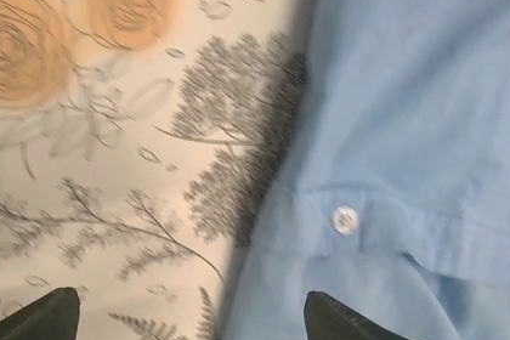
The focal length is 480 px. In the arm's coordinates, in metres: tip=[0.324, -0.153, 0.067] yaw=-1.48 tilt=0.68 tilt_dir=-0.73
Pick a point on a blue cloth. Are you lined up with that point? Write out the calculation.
Blue cloth: at (442, 123)
Where the gripper would land if it went straight down: (127, 242)
Error right in the picture ≈ 0.127 m
Error up in the picture ≈ 0.042 m
Picture right, in the arm's axes = (cos(yaw), sin(yaw)) = (cos(-1.48), sin(-1.48)) = (0.091, -0.996)
Picture up, in the arm's axes = (-sin(yaw), cos(yaw)) = (0.996, 0.091)
Move = error right × picture right + error up × picture up = 0.127 × (0.091, -0.996) + 0.042 × (0.996, 0.091) = (0.053, -0.123) m
Goal = tip + move = (0.324, -0.153) + (0.053, -0.123) = (0.377, -0.276) m
Length of the move = √(0.053² + (-0.123)²) = 0.134 m
Lined up (within 0.02 m)? 0.134 ≥ 0.02, so no
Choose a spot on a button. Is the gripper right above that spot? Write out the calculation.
Button: at (345, 220)
Where the gripper would land if it went straight down: (127, 242)
Error right in the picture ≈ 0.094 m
Error up in the picture ≈ -0.001 m
Picture right, in the arm's axes = (cos(yaw), sin(yaw)) = (cos(-1.48), sin(-1.48)) = (0.091, -0.996)
Picture up, in the arm's axes = (-sin(yaw), cos(yaw)) = (0.996, 0.091)
Move = error right × picture right + error up × picture up = 0.094 × (0.091, -0.996) + (-0.001) × (0.996, 0.091) = (0.008, -0.094) m
Goal = tip + move = (0.324, -0.153) + (0.008, -0.094) = (0.332, -0.247) m
Length of the move = √(0.008² + (-0.094)²) = 0.094 m
Lined up (within 0.02 m)? 0.094 ≥ 0.02, so no
